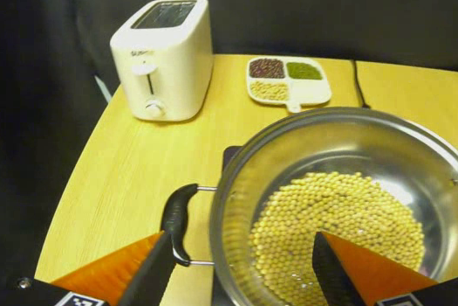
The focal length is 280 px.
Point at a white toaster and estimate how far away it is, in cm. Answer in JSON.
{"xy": [163, 58], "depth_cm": 35.7}
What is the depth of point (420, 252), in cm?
22.1
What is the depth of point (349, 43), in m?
0.56
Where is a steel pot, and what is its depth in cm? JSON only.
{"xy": [352, 219], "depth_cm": 25.7}
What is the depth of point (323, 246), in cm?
13.0
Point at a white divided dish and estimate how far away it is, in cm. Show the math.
Position in the image: (290, 82)
Edges: (247, 84), (329, 84)
Size in pixels = 329 - 247 = 82 px
True size ≈ 15.7 cm
Depth = focal length × true size / size in pixels = 280 × 15.7 / 82 = 53.6 cm
